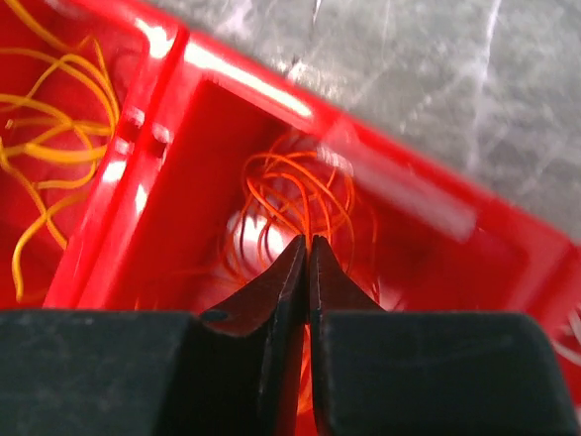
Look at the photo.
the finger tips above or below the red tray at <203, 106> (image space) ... below
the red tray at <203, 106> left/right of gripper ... left
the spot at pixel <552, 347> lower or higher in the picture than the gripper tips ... lower
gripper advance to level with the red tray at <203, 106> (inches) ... 0.4
